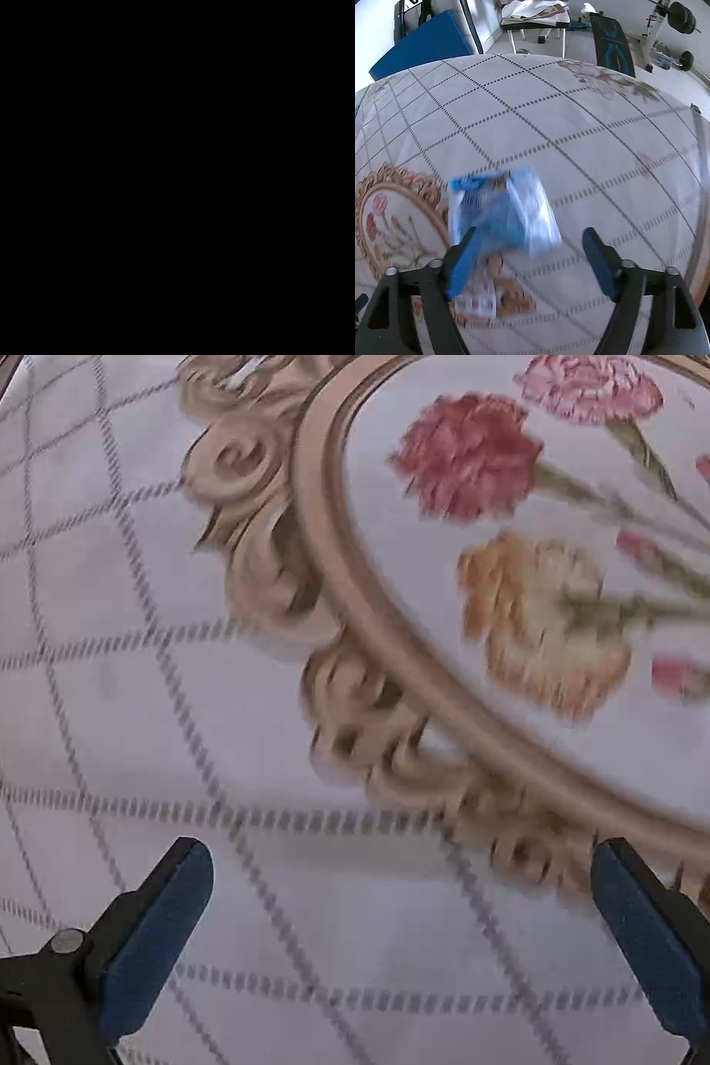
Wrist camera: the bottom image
What depth would a depth sensor at the camera report for pixel column 215, row 559? Roughly is fine. -> 0.15 meters
Which is at a greater distance from the camera, pixel column 396, row 1064 or pixel column 262, row 381? -> Pixel column 262, row 381
In this picture, how far from the camera is pixel column 539, row 426? Roughly is fine. -> 0.12 meters
Now find how far pixel column 396, row 1064 is from pixel column 262, row 381. Roughly is fine. -> 0.26 meters
From the viewpoint of this shot, is pixel column 562, row 623 under 0.18 meters away? Write 1 for yes and 0 for no. -> 1
